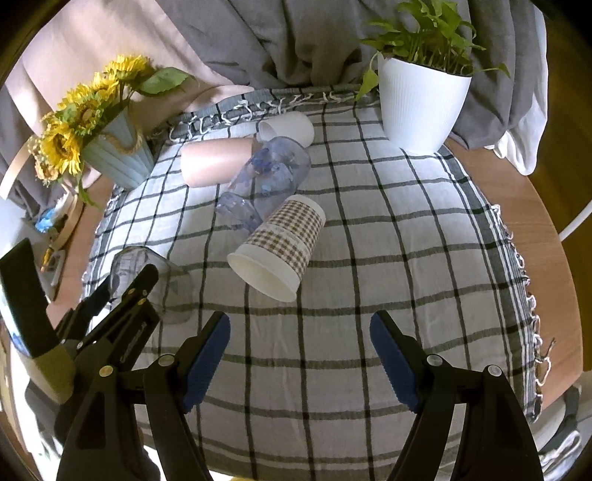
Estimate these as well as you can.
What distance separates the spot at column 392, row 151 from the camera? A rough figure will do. 318 mm.
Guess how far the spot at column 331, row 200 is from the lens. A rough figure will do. 286 mm.
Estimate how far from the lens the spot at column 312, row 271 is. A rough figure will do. 243 mm.
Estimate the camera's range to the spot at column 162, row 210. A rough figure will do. 333 mm.
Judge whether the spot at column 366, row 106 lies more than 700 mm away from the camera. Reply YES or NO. NO.
